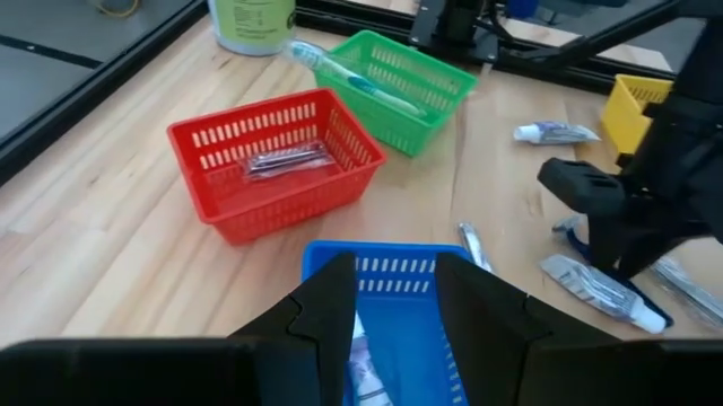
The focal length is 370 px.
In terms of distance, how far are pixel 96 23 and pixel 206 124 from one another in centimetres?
240.1

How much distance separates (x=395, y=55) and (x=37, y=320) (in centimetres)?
41.1

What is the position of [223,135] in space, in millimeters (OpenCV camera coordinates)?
(-127, -64, 328)

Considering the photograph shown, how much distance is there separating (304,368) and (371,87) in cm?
37.7

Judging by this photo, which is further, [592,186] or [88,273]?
[88,273]

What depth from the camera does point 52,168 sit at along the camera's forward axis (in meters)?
0.327

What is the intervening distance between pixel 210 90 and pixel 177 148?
0.167 m

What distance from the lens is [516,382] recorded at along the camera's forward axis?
6.1cm

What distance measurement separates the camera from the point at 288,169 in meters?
0.352

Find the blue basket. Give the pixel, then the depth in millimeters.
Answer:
[400, 327], 271 millimeters

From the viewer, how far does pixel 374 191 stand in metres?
0.355

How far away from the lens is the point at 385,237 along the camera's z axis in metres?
0.323

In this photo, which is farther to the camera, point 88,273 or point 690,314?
point 690,314

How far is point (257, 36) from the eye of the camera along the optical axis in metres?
0.457

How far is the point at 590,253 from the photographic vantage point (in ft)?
1.044

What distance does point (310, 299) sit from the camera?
7.4 cm

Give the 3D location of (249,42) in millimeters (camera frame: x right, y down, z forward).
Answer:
(-147, -209, 462)

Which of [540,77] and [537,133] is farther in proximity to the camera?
[540,77]
